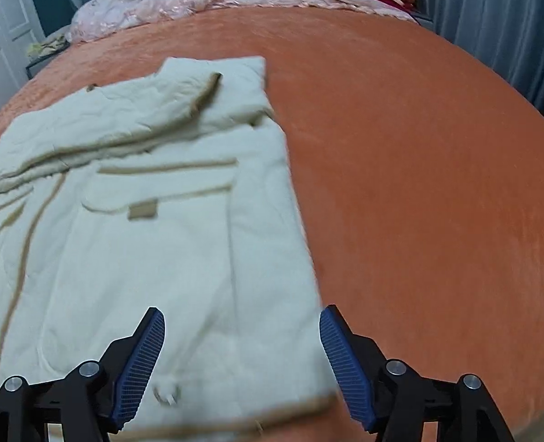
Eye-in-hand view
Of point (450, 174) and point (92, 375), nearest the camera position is point (92, 375).
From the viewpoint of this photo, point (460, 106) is 41.0 centimetres away.
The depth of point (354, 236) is 22.0 centimetres.
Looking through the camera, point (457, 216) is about 23.4 centimetres away.
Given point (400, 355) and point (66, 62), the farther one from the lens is point (66, 62).
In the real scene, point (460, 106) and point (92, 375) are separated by 60.1 centimetres, point to point.
